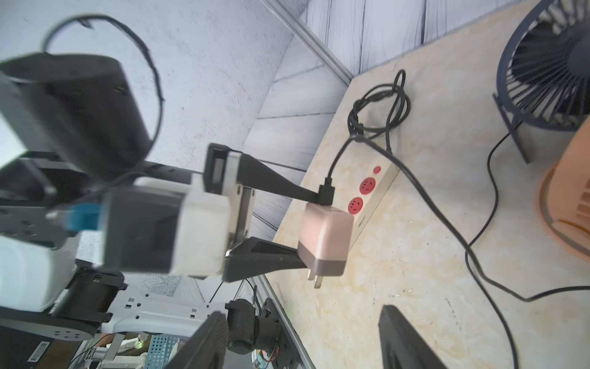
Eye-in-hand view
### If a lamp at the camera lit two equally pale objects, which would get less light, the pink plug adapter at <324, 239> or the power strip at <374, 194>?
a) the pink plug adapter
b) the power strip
b) the power strip

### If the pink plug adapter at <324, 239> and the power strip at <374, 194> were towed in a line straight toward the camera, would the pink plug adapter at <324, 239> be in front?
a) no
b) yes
b) yes

